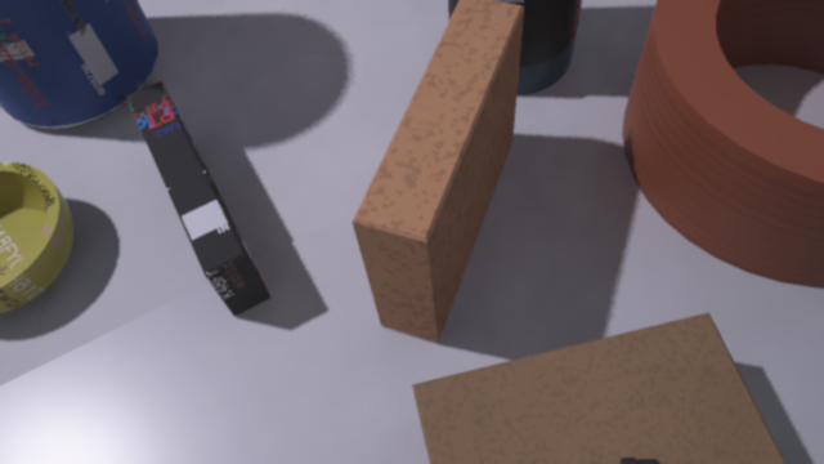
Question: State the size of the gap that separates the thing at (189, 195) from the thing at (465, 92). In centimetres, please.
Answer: 3.7

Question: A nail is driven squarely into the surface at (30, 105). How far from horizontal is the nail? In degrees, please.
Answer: 0

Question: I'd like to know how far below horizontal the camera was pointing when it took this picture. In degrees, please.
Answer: 58

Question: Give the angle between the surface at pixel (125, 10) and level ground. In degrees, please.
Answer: 90

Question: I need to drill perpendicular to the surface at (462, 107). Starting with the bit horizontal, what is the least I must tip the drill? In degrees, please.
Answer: 90

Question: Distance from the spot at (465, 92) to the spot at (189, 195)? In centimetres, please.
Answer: 8.9

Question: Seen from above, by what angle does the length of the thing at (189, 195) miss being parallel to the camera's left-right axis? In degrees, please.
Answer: 61

